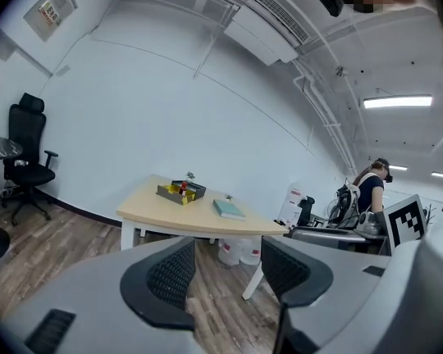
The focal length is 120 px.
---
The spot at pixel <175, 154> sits 1.41 m from the camera.
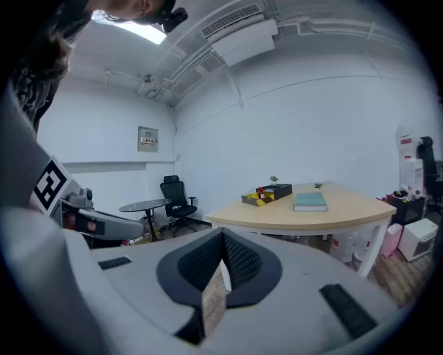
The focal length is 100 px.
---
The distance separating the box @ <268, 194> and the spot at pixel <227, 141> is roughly 1.22 m.
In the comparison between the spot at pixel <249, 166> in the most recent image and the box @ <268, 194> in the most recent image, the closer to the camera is the box @ <268, 194> in the most recent image.
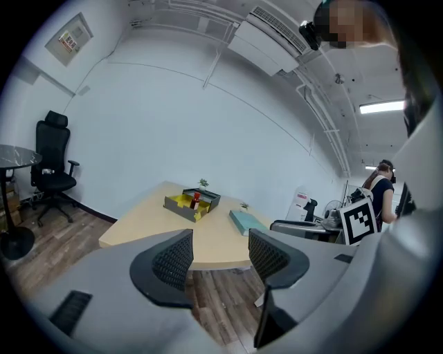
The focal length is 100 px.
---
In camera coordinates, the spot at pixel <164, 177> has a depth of 1.11 m.
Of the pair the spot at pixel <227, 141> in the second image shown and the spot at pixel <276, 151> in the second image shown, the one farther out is the spot at pixel <227, 141> in the second image shown.
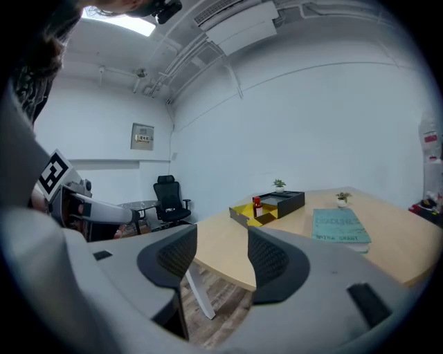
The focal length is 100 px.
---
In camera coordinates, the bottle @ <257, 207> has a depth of 0.47 m.
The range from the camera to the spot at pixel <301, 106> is 0.83 m.
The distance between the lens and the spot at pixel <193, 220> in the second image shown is 2.31 m.
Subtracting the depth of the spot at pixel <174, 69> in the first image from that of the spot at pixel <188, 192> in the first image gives -0.33 m.
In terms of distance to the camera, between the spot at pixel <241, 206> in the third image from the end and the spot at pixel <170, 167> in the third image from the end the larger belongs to the spot at pixel <170, 167> in the third image from the end.
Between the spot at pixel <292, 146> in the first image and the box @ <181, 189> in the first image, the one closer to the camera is the box @ <181, 189> in the first image.
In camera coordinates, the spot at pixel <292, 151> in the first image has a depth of 2.23 m.
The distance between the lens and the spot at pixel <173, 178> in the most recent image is 2.13 m.
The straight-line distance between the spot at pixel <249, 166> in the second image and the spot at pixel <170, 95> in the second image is 2.58 m.
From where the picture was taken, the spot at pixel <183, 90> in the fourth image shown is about 1.97 m away.
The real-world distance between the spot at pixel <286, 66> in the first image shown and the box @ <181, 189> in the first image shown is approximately 2.87 m.
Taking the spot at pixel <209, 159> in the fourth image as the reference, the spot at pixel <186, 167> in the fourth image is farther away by 0.39 m.
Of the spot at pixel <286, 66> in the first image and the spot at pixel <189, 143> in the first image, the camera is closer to the spot at pixel <189, 143> in the first image.
